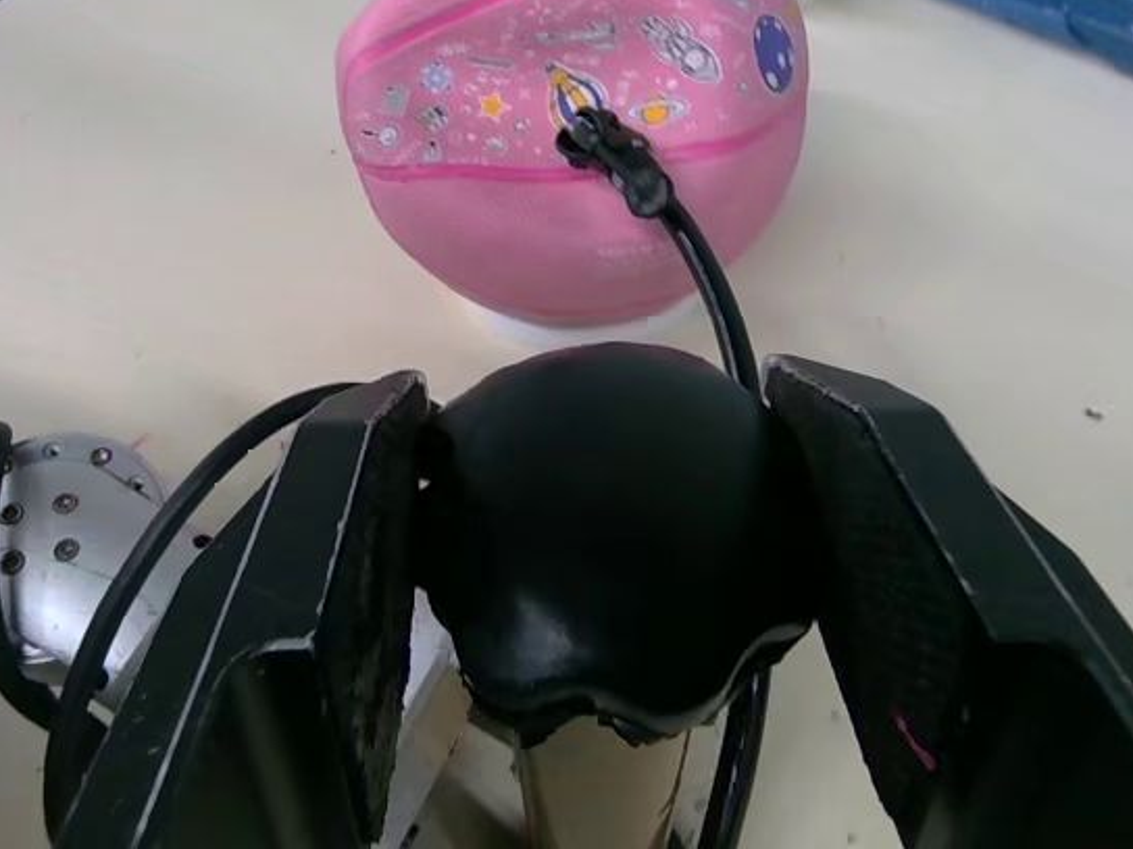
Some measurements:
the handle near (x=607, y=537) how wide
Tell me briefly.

0.040 m, roughly.

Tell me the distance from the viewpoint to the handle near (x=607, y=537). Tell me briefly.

Looks like 0.075 m.

